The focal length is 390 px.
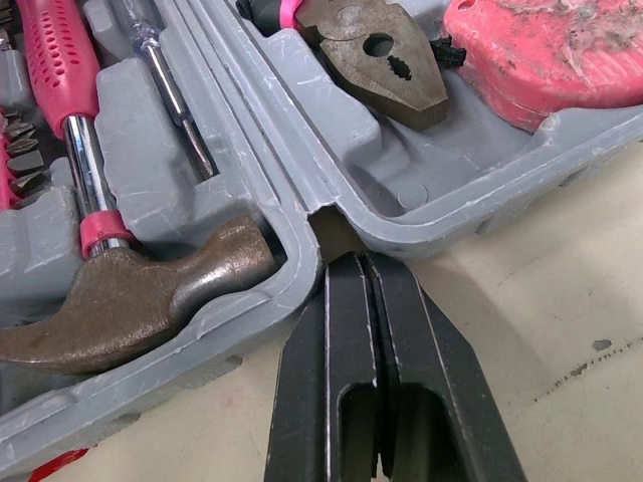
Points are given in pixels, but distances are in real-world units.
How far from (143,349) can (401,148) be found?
0.266 feet

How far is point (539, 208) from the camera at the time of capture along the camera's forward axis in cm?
10.6

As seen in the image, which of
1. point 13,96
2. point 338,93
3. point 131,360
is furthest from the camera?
point 13,96

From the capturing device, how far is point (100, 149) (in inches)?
4.24

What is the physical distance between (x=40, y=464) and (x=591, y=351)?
12.1 centimetres

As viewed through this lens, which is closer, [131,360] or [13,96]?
[131,360]

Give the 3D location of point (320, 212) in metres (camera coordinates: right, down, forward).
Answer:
(0.000, -0.007, 0.090)

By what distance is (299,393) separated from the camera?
5.7cm

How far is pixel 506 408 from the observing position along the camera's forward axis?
8.8 centimetres

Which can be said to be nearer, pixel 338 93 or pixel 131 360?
pixel 131 360

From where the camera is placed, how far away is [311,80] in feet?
0.347

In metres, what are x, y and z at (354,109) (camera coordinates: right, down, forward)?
(0.008, -0.034, 0.099)

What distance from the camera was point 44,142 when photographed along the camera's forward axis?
121 mm

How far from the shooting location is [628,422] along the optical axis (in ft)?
0.274

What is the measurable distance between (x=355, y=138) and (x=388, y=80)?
19mm

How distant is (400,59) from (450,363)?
7.9 centimetres

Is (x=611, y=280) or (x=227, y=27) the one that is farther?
(x=227, y=27)

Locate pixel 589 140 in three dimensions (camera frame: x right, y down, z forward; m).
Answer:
(0.057, -0.022, 0.083)

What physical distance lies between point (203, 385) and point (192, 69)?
87 mm

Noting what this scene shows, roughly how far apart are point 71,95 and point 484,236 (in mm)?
128

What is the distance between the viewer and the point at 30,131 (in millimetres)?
120

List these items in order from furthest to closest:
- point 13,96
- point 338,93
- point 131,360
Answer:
point 13,96, point 338,93, point 131,360

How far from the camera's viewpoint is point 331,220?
0.324 feet
